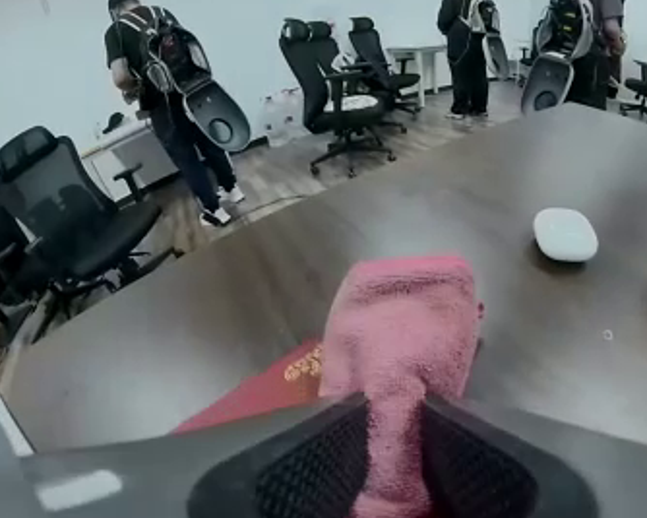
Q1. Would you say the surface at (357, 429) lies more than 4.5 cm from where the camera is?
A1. Yes.

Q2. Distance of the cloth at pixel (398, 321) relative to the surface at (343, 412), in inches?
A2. About 1.7 in.

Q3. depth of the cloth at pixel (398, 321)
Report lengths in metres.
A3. It's 0.117 m away.

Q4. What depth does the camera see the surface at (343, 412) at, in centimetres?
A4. The depth is 9.4 cm.

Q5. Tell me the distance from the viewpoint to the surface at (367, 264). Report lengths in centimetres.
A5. About 13.6 cm from the camera.

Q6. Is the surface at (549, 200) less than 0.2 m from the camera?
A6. No.

